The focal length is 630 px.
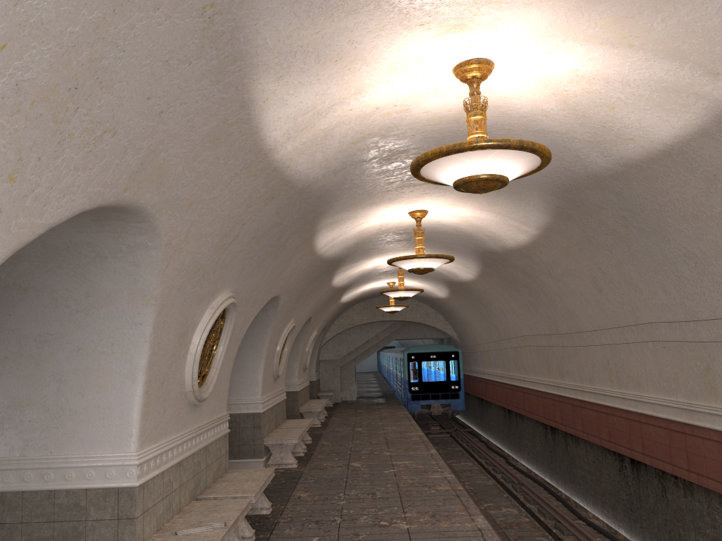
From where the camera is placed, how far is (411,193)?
8.25 metres

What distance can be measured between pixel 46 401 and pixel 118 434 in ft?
2.08

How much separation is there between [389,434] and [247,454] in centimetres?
470

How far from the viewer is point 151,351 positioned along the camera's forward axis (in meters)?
5.02

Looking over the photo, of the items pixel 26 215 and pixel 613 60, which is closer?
pixel 26 215

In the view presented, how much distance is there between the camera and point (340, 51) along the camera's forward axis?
3.90m

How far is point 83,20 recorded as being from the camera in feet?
7.63

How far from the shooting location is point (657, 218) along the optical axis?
622 cm

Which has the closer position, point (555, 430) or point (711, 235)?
point (711, 235)

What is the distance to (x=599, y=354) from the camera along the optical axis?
32.2 feet

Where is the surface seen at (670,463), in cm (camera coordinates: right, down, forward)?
(386, 240, 779)

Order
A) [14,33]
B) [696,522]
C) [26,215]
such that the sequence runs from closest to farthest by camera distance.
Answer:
[14,33] → [26,215] → [696,522]

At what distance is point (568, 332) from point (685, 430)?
3.67 meters

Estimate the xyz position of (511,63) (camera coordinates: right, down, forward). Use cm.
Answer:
(110, -152, 457)

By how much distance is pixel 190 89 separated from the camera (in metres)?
3.26

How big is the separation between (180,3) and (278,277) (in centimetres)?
622

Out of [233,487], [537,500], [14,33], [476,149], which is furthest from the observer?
[537,500]

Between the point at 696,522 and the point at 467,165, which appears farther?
the point at 696,522

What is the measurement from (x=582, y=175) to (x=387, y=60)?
3049 mm

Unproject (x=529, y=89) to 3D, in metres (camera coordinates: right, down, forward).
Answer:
(1.34, -1.45, 4.98)

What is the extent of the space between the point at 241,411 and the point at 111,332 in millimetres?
6278

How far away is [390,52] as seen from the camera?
4.16 m

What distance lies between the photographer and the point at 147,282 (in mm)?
4612
